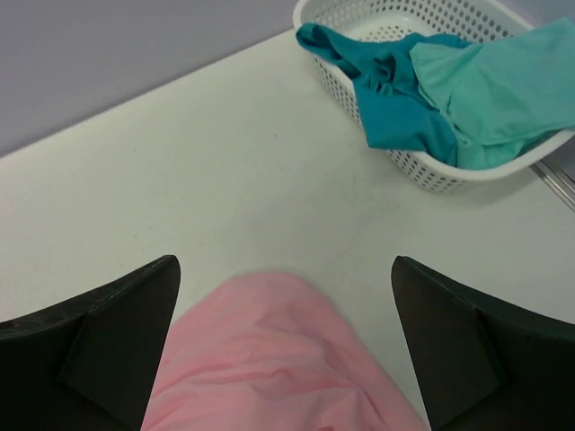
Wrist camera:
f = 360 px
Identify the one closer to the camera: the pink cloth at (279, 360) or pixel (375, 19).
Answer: the pink cloth at (279, 360)
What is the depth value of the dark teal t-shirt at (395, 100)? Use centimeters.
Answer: 38 centimeters
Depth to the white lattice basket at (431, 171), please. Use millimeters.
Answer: 386 millimeters
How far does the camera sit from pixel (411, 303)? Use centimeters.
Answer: 12 centimeters
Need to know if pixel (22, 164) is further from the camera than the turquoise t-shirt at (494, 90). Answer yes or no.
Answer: yes
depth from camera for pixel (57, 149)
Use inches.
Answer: 20 inches
